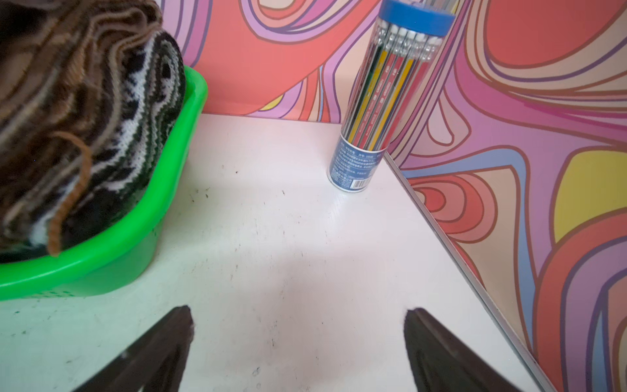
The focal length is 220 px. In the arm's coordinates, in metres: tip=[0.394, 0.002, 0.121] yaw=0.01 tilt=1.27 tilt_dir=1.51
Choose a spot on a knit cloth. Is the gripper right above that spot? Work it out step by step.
Knit cloth: at (92, 85)
Spot straight below the gripper: (274, 372)
Error right in the image ≈ -0.141 m
Error up in the image ≈ 0.110 m
Image right, in the arm's axes = (cos(yaw), sin(yaw)) = (cos(0.01), sin(0.01)) = (1.000, 0.010)
Image up, in the arm's axes = (-sin(yaw), cos(yaw)) = (-0.010, 1.000)
Move = error right * image right + error up * image up = -0.141 * (1.000, 0.010) + 0.110 * (-0.010, 1.000) = (-0.142, 0.109) m
Goal = tip + move = (0.394, 0.002) + (-0.142, 0.109) = (0.252, 0.111) m
Length of the move = sqrt((-0.142)^2 + 0.109^2) = 0.179 m
Lined up (within 0.02 m)? 0.179 >= 0.02, so no
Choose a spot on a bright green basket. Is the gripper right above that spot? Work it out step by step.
Bright green basket: at (101, 264)
Spot straight below the gripper: (274, 372)
Error right in the image ≈ -0.103 m
Error up in the image ≈ 0.025 m
Image right, in the arm's axes = (cos(yaw), sin(yaw)) = (cos(0.01), sin(0.01)) = (1.000, 0.010)
Image up, in the arm's axes = (-sin(yaw), cos(yaw)) = (-0.010, 1.000)
Move = error right * image right + error up * image up = -0.103 * (1.000, 0.010) + 0.025 * (-0.010, 1.000) = (-0.103, 0.024) m
Goal = tip + move = (0.394, 0.002) + (-0.103, 0.024) = (0.291, 0.026) m
Length of the move = sqrt((-0.103)^2 + 0.024^2) = 0.106 m
Lined up (within 0.02 m)? 0.106 >= 0.02, so no
